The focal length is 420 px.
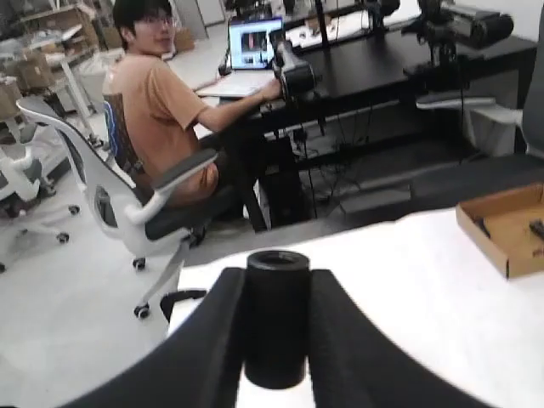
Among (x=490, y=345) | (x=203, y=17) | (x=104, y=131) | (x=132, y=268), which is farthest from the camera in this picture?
(x=203, y=17)

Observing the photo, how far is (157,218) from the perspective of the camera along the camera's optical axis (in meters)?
1.608

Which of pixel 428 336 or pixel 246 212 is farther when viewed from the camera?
pixel 246 212

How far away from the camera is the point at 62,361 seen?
1.672 meters

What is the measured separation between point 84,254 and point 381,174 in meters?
1.686

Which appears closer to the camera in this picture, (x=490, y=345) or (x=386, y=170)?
(x=490, y=345)

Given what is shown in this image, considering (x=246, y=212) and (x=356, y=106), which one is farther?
(x=246, y=212)

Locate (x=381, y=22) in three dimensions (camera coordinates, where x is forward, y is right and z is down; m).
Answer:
(2.162, 0.554, -0.836)

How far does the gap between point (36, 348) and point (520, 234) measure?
186.9cm

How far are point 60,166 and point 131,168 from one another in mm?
2280

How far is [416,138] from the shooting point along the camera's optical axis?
2447 millimetres

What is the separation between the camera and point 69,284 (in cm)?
212.2

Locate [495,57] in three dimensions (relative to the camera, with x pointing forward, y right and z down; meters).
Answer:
(1.444, 0.757, -0.438)

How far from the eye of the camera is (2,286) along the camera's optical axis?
7.420 ft

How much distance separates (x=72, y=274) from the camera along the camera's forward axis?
7.190 ft

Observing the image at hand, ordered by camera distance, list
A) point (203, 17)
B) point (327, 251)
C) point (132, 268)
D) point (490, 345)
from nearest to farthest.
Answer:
1. point (490, 345)
2. point (327, 251)
3. point (132, 268)
4. point (203, 17)

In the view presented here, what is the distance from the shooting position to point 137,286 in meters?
1.966

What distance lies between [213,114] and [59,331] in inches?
47.07

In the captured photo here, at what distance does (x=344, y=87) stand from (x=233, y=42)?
0.698m

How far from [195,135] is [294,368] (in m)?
1.513

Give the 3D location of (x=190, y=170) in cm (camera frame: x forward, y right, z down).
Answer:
(145.6, -28.5, -5.3)

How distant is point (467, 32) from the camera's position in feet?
4.140

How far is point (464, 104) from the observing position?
1414 millimetres
